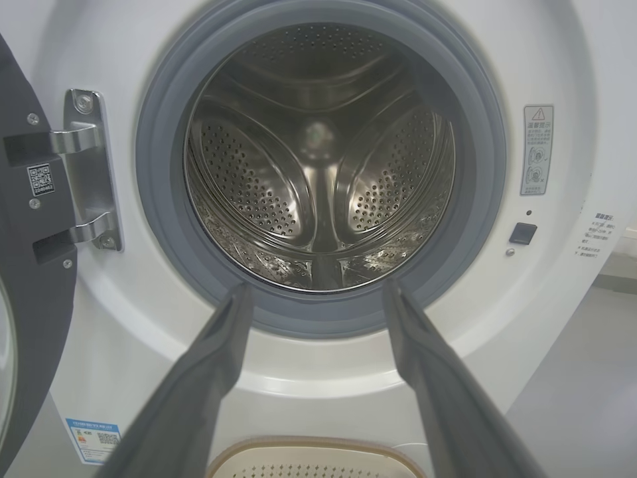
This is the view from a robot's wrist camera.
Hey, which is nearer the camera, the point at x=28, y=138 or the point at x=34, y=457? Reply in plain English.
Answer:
The point at x=28, y=138 sits closer.
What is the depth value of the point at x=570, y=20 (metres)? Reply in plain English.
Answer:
Somewhere near 0.237 m.
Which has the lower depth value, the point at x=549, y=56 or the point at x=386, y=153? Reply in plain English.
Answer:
The point at x=549, y=56 is nearer.
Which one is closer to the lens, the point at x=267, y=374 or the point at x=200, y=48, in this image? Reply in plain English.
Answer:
Pretty sure it's the point at x=200, y=48.
